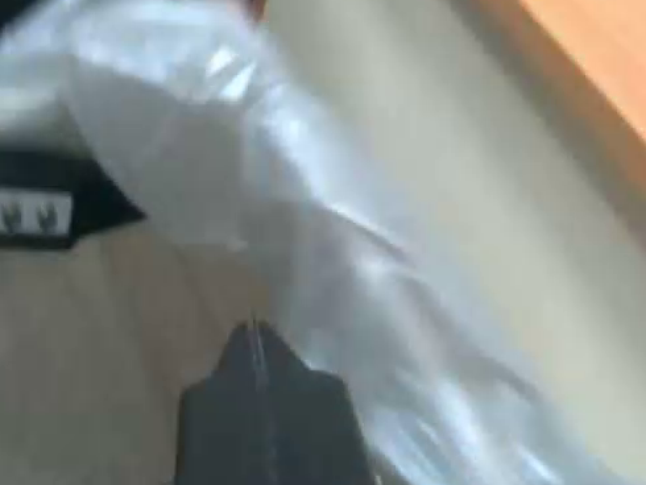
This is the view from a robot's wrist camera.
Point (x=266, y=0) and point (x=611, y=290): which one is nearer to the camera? point (x=611, y=290)
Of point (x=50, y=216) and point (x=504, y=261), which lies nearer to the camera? point (x=50, y=216)
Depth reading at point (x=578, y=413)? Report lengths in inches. 11.8 inches
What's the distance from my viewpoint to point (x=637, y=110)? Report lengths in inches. 9.9 inches
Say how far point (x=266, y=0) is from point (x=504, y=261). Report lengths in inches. 8.4 inches
